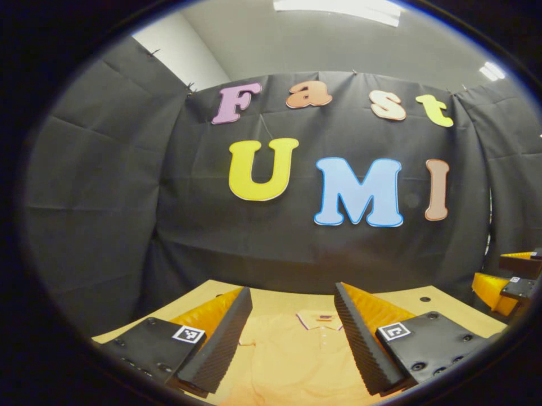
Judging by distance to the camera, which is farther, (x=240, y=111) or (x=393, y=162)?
(x=240, y=111)

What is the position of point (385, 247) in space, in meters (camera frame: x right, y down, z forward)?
(0.299, 0.135, 0.393)

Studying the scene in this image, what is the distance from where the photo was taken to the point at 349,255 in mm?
413

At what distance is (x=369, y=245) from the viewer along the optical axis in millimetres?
402

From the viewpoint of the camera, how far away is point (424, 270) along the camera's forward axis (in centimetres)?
35.9

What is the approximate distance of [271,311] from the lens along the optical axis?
12.86 inches

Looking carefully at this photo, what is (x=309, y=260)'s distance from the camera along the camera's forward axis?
43.4 cm

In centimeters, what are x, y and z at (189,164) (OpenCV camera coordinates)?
(-26.3, -14.0, 52.8)

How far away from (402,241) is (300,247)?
11.16 inches

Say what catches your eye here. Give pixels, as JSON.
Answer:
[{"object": "shirt", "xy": [297, 361]}]

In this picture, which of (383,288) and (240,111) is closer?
(383,288)

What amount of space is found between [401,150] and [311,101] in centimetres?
31.4

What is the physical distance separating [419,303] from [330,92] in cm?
74.1

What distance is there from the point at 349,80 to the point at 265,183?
0.512 metres

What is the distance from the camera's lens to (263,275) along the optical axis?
0.460 meters

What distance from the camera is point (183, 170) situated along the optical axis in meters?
0.531

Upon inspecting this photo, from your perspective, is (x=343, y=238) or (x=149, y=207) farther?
(x=149, y=207)

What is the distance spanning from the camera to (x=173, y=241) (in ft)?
1.748
